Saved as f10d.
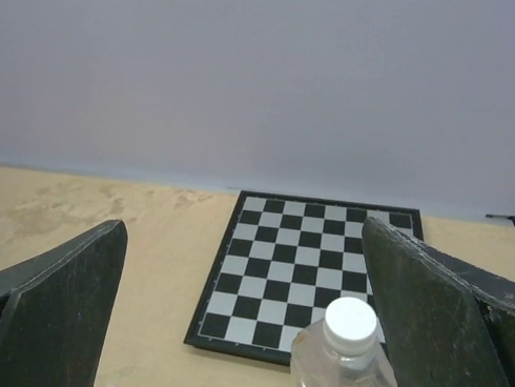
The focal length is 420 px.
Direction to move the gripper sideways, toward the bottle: right.
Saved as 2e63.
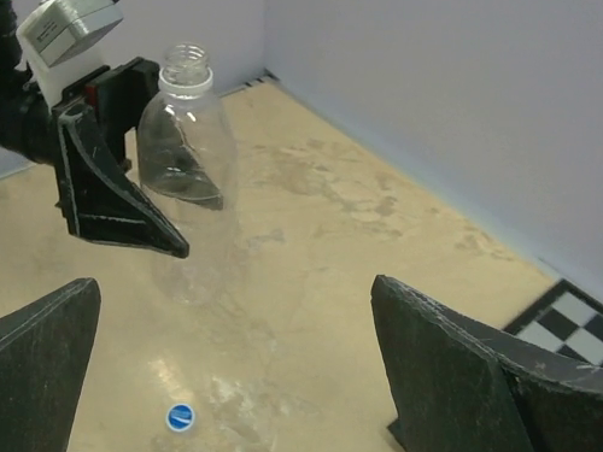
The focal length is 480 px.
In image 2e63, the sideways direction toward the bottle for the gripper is left.
